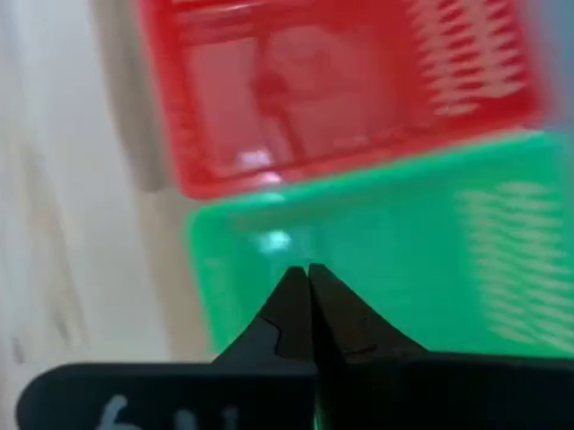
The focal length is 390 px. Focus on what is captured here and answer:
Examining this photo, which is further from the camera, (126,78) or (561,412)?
(126,78)

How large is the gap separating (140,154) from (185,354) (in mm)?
121

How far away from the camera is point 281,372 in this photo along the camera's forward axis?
0.035 metres

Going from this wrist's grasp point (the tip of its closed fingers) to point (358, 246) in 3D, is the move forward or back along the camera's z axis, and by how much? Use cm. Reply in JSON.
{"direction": "forward", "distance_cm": 10.9}

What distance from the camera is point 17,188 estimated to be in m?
0.211

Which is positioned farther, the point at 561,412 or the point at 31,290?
the point at 31,290

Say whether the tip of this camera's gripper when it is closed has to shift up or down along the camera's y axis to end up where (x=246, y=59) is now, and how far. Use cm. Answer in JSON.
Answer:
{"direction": "up", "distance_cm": 10.3}

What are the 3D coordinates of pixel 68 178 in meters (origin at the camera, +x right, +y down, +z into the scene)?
(-0.127, -0.021, 0.216)

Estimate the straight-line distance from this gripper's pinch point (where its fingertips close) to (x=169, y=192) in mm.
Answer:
142

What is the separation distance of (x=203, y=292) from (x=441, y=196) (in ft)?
0.477

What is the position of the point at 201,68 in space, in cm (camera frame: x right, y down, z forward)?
(-4.6, -7.9, 20.6)

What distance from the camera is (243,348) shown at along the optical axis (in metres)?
0.061

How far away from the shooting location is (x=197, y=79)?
0.204m

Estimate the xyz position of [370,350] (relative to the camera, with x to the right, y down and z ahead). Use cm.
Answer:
(1.3, 2.2, 6.2)

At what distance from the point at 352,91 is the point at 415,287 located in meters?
0.114

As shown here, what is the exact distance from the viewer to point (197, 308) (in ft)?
0.737

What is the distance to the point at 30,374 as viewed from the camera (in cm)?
20.6

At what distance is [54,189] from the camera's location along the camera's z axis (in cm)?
21.5

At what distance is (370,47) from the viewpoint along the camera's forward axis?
0.216 meters

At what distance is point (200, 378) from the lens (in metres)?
0.034

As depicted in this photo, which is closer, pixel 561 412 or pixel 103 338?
pixel 561 412

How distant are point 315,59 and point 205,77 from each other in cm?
6.0

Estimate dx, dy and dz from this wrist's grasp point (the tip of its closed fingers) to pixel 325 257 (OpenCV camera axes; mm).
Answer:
(18, 4, 108)

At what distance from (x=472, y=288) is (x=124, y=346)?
0.650 ft

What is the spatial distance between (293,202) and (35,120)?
0.157 m
